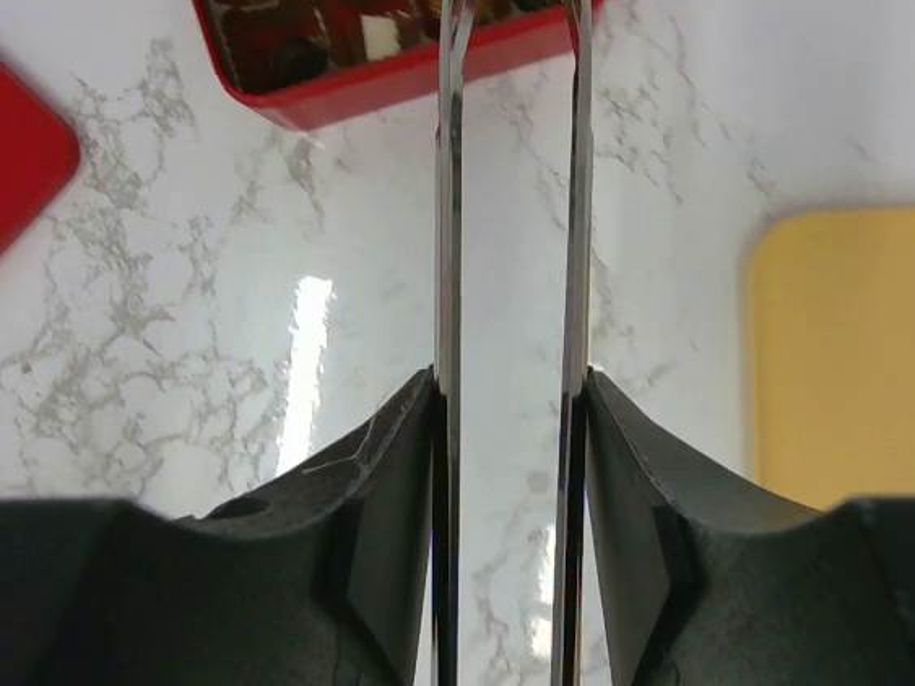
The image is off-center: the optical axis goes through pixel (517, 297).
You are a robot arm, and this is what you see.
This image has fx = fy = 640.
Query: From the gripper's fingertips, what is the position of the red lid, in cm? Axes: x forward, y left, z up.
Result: (17.5, 24.5, 10.1)
